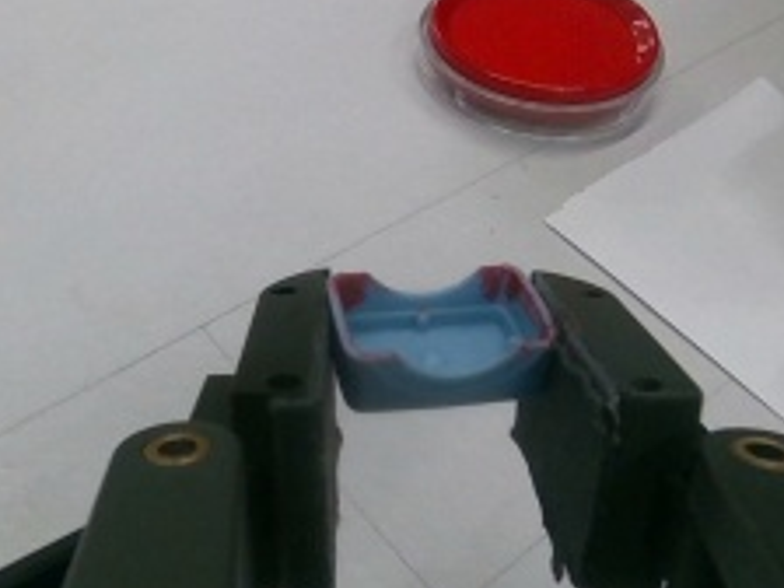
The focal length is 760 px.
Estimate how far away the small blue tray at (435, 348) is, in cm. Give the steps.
True span ≈ 2.5 cm
Edge pixels: (336, 343), (556, 332)
Span in pixels = √((556 - 336)² + (343 - 332)²) = 220 px
Depth = focal length · true span / span in pixels = 760 · 2.5 / 220 = 8.6 cm
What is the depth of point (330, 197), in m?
0.218
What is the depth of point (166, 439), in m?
0.075
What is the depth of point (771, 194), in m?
0.229
